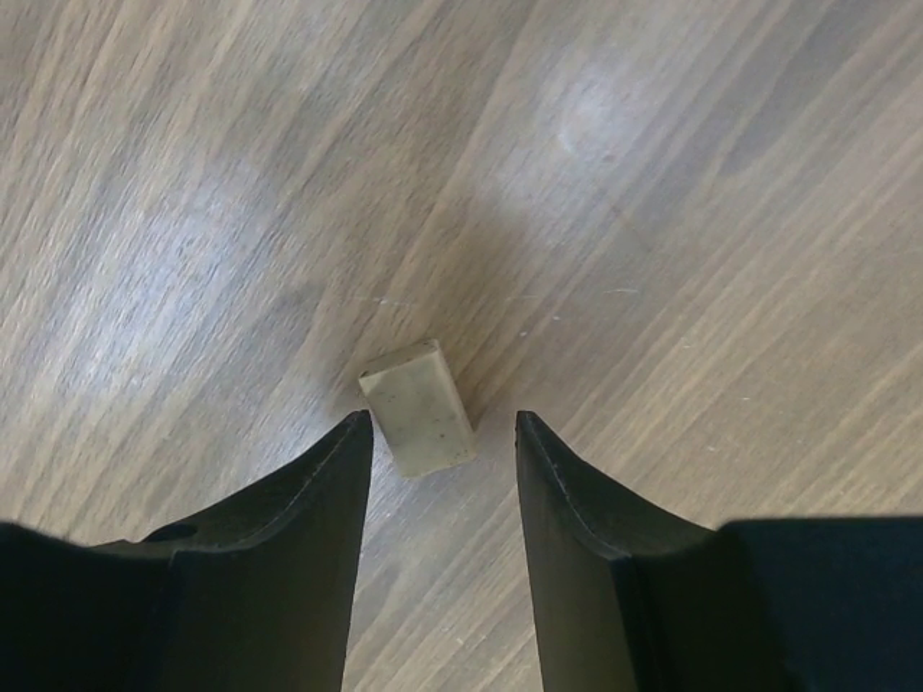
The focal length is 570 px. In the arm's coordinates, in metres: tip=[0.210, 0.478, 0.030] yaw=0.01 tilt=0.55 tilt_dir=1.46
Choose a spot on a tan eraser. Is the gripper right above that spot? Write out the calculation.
Tan eraser: at (408, 385)
Where the gripper would land: (442, 424)
Gap right in the image: about -0.008 m
Gap up in the image: about 0.012 m
Image right, in the arm's axes = (cos(yaw), sin(yaw)) = (cos(0.01), sin(0.01)) = (1.000, 0.010)
Image up, in the arm's axes = (-sin(yaw), cos(yaw)) = (-0.010, 1.000)
Move = gap right * image right + gap up * image up = -0.008 * (1.000, 0.010) + 0.012 * (-0.010, 1.000) = (-0.008, 0.012) m
Goal = tip + move = (0.210, 0.478) + (-0.008, 0.012) = (0.202, 0.490) m
Length of the move = sqrt((-0.008)^2 + 0.012^2) = 0.014 m
Lined up (within 0.02 m)? 0.014 < 0.02, so yes
